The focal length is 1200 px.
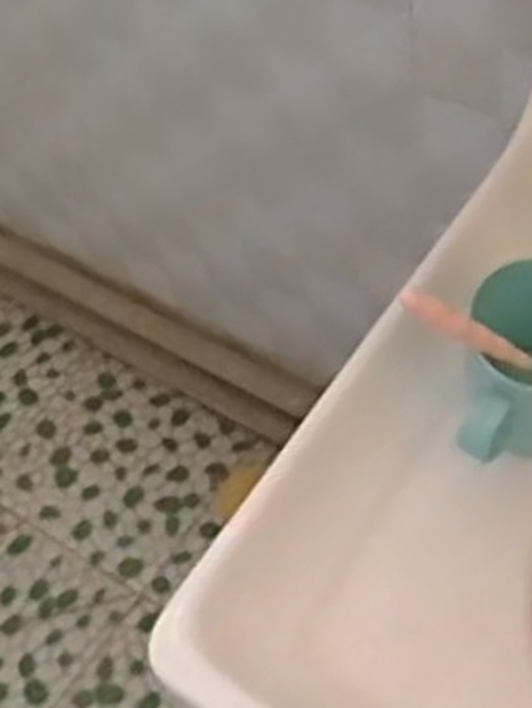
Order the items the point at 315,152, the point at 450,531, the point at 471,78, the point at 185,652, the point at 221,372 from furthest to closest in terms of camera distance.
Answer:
the point at 221,372 → the point at 315,152 → the point at 471,78 → the point at 450,531 → the point at 185,652

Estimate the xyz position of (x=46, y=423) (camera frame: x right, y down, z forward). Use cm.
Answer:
(-30.5, 9.5, 171.7)

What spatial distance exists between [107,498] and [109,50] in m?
0.663

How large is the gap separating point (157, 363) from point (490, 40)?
0.895 metres

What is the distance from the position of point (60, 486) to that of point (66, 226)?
35.7 centimetres

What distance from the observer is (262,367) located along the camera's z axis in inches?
56.77

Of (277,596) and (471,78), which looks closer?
(277,596)

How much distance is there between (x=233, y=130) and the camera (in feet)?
3.722

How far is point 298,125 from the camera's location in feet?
3.411

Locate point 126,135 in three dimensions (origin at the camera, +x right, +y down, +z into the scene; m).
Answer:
(-0.151, -0.234, 1.280)

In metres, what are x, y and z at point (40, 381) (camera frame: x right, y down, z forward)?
(-0.324, 0.037, 1.763)

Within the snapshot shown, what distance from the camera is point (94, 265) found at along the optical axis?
1.548 m

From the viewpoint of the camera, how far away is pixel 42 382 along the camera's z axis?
1760mm

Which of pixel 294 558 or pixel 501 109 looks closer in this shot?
pixel 294 558

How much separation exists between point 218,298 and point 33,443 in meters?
0.439

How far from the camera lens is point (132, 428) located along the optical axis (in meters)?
1.682

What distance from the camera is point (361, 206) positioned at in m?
1.073

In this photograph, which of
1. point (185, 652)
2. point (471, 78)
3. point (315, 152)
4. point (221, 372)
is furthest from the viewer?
point (221, 372)

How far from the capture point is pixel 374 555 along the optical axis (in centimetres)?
67.5

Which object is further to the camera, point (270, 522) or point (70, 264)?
point (70, 264)

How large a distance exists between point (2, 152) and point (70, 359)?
1.225ft

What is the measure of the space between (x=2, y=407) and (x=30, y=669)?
0.386 m

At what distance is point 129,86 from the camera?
120.5 centimetres
